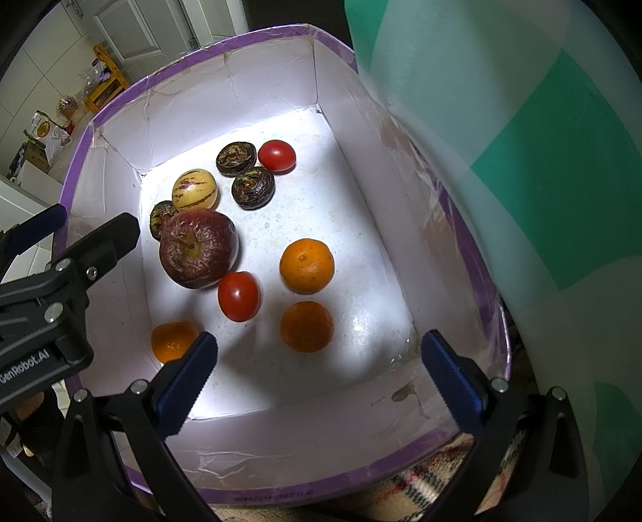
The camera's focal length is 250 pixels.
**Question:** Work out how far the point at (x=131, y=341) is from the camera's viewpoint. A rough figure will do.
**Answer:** Around 17 cm

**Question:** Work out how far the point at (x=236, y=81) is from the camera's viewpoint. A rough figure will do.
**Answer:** Around 19 cm

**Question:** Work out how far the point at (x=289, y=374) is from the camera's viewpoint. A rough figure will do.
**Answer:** Around 19 cm

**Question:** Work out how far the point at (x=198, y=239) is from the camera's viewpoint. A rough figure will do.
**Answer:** Around 16 cm

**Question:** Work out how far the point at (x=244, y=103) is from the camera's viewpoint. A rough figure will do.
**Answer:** Around 22 cm

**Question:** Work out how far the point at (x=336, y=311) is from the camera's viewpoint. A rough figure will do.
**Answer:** Around 20 cm

